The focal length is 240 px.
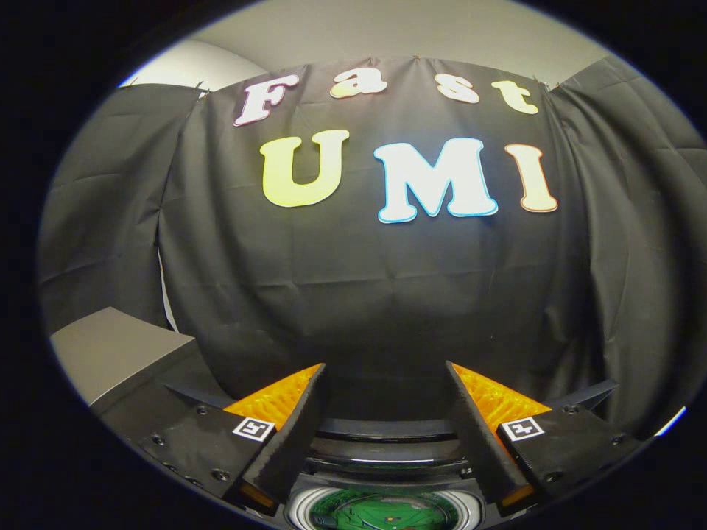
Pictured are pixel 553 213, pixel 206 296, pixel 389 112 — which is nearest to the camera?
pixel 553 213

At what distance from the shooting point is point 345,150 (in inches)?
28.36

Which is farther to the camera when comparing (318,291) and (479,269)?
(318,291)

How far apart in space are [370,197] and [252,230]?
1.347 feet

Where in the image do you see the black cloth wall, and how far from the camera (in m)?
[385,294], 0.684 m

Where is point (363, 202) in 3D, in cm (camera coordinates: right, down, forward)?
(2.5, -21.4, 70.2)

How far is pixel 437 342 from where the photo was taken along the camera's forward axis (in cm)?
66.1

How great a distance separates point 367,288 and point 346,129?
62.8cm

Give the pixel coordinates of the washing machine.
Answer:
[385,434]

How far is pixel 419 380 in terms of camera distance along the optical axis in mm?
682

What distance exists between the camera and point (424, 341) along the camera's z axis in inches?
26.33

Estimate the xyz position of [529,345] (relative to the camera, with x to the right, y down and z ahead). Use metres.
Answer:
(0.600, 0.321, 0.626)

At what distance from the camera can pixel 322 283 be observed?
0.731 m

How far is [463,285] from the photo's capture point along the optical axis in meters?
0.636

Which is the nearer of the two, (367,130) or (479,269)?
(479,269)

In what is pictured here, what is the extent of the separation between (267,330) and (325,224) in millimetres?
461

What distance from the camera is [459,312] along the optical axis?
64.0 cm

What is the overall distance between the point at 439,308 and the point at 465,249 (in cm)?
20.9

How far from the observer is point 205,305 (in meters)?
0.787
